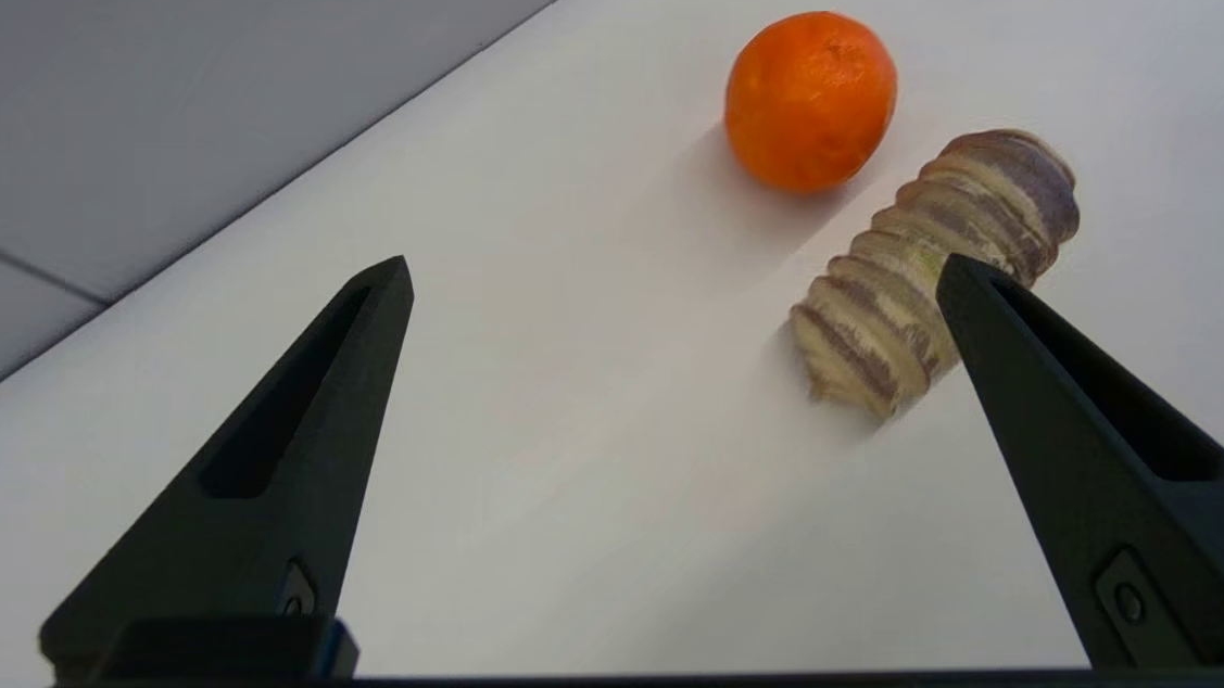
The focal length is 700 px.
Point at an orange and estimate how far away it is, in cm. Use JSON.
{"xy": [811, 81], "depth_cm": 28.8}
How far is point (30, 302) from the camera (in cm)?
31.3
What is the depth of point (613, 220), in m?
0.347
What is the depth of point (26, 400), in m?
0.327
